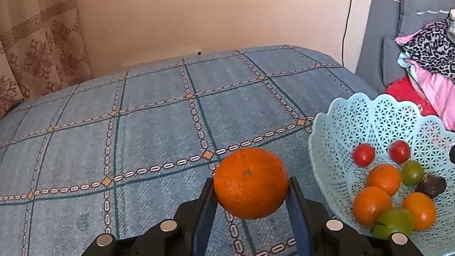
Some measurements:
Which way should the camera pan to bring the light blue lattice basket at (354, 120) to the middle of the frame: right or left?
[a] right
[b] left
a
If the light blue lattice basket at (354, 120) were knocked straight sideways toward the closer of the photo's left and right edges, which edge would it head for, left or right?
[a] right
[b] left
a
